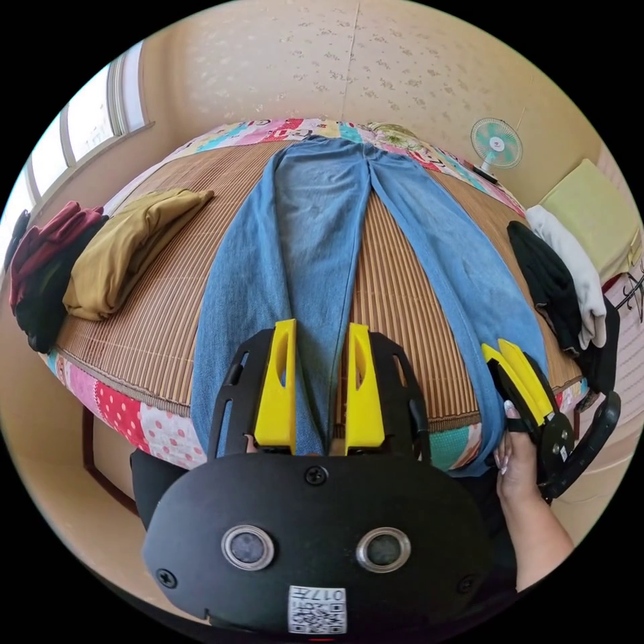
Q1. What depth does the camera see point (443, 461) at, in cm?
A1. Roughly 12.9 cm from the viewpoint.

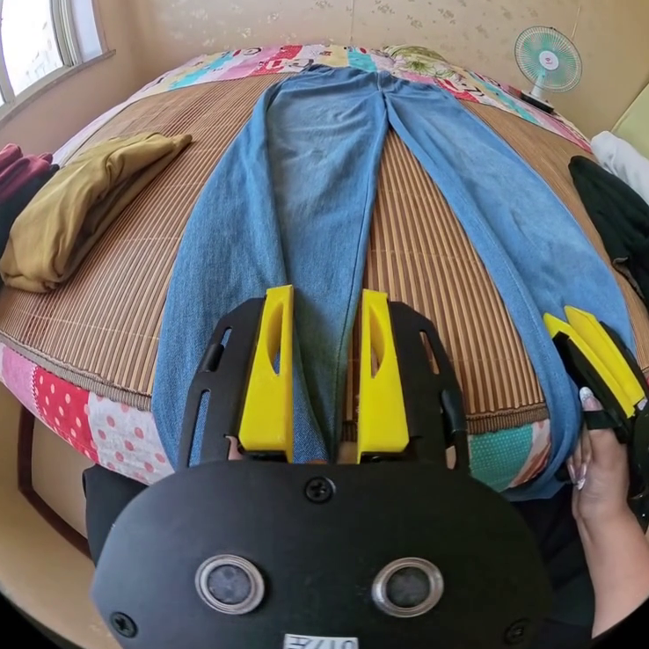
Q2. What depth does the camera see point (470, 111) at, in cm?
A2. Roughly 37.5 cm from the viewpoint.

